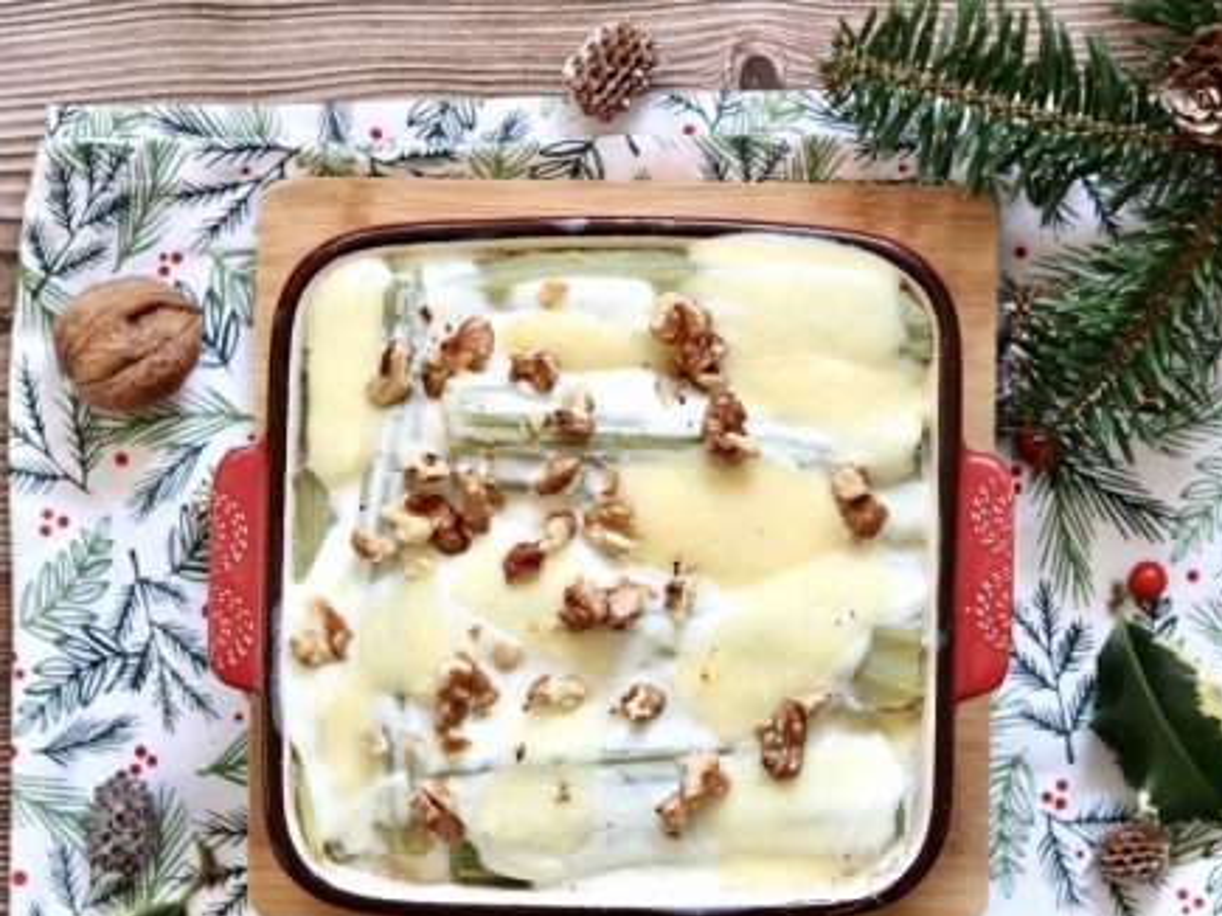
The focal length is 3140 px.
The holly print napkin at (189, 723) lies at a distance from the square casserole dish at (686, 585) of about 0.185 meters.
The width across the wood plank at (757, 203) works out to 0.265 meters.
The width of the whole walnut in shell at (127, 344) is 0.044 meters.
